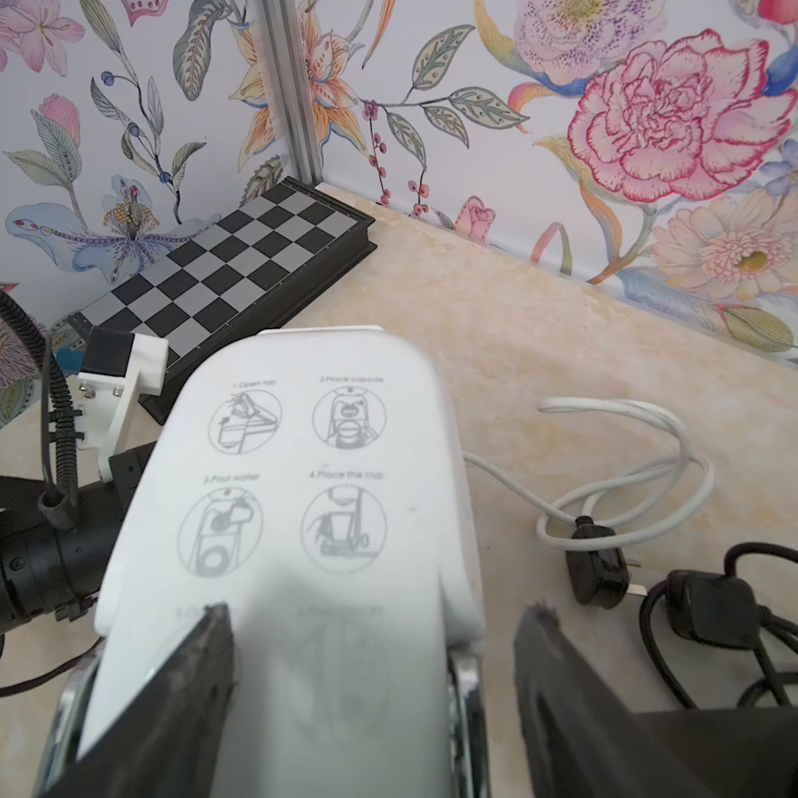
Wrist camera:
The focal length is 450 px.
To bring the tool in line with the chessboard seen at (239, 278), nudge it left.
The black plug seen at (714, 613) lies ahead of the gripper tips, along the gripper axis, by 12 cm.
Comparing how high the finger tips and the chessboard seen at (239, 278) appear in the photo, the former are lower.
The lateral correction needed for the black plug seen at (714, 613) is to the right.
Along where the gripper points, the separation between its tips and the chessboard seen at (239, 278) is 42 cm.
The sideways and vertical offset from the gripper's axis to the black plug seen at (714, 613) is 21 cm right and 15 cm down.
